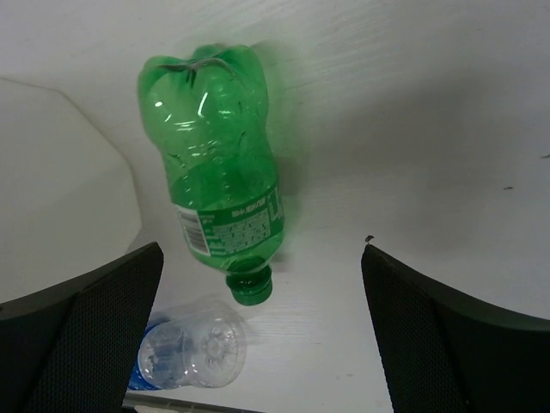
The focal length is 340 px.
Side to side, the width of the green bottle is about 6 centimetres.
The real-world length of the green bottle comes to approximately 15 centimetres.
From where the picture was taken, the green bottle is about 14 centimetres away.
